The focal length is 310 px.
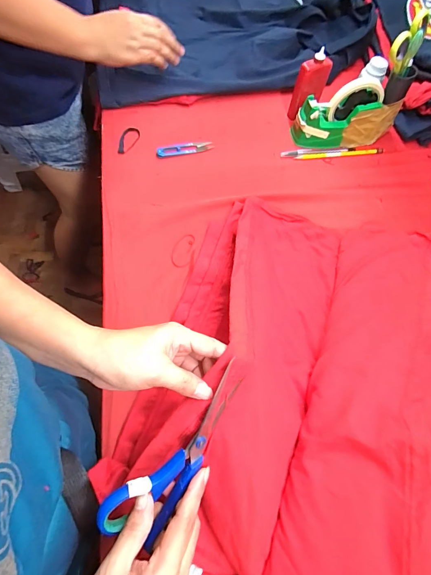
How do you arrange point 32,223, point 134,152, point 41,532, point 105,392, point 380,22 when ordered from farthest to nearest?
1. point 32,223
2. point 380,22
3. point 134,152
4. point 105,392
5. point 41,532

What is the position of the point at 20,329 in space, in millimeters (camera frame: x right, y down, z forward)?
(-169, 36, 268)

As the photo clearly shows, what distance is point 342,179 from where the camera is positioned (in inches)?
22.19

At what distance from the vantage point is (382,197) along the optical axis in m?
0.555

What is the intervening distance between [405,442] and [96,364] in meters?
0.291

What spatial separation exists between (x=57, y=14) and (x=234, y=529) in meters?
0.708

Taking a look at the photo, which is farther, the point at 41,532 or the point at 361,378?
the point at 361,378

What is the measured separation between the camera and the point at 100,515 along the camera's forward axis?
24.9 centimetres

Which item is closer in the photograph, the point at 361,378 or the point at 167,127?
the point at 361,378

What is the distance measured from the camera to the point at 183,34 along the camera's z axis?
0.702 metres

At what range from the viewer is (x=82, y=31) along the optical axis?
497 millimetres

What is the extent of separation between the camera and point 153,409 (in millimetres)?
382

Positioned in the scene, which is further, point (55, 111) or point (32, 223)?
point (32, 223)

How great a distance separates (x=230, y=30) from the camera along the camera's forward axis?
28.17 inches

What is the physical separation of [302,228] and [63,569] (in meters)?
0.486

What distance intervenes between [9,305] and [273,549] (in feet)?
1.127

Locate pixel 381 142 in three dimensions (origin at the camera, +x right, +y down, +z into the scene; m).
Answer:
(0.332, -0.292, 0.612)

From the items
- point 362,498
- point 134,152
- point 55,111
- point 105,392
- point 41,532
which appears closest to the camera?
point 41,532

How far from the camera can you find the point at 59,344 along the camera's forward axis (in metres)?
0.261

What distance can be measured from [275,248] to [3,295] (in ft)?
1.140

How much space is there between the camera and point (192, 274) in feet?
1.512

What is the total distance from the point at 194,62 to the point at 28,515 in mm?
788

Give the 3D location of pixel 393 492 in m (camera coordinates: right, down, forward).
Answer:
(0.169, 0.193, 0.297)
